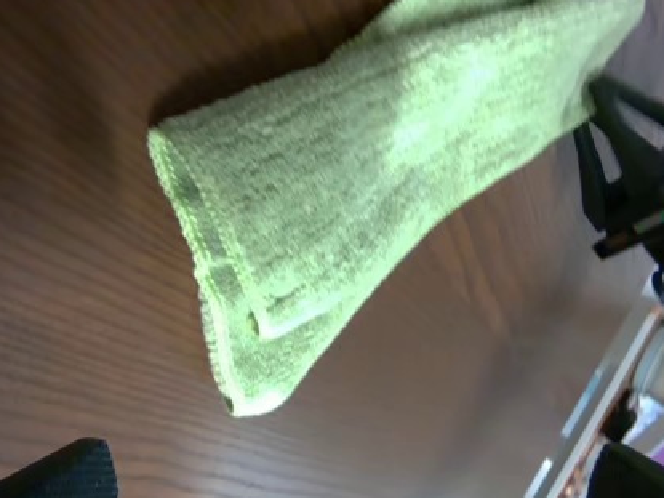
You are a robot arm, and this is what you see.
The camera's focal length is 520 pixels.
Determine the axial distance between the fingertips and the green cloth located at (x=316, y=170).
Roughly 9.2 cm.

